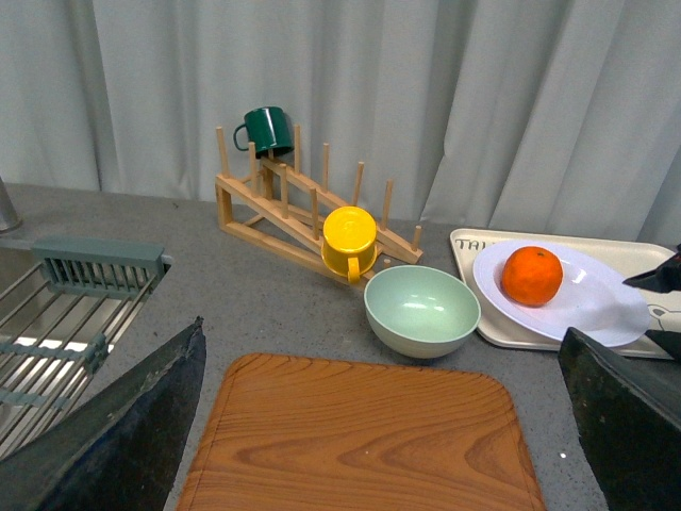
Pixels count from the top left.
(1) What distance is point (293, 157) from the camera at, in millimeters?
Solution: About 736 millimeters
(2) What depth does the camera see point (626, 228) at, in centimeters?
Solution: About 76.0 centimeters
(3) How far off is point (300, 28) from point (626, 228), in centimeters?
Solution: About 65.8 centimeters
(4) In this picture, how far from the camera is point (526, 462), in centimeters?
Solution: About 39.0 centimeters
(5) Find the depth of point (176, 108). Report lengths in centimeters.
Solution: About 73.8 centimeters
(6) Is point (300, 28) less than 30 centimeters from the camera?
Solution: No
